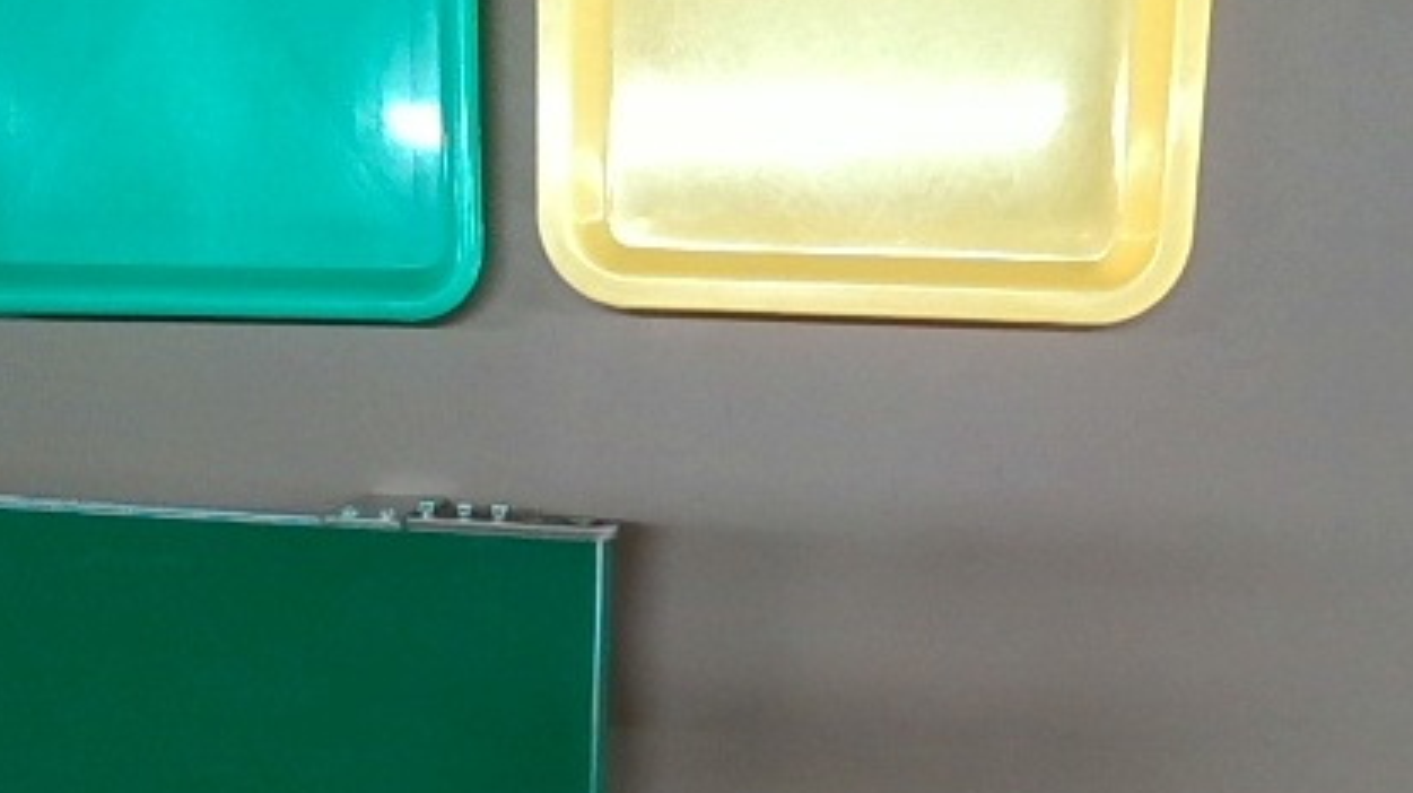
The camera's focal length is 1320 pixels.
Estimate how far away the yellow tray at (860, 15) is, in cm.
52.3
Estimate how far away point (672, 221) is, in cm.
55.6
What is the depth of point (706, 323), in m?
0.559
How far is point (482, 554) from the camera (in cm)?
51.4
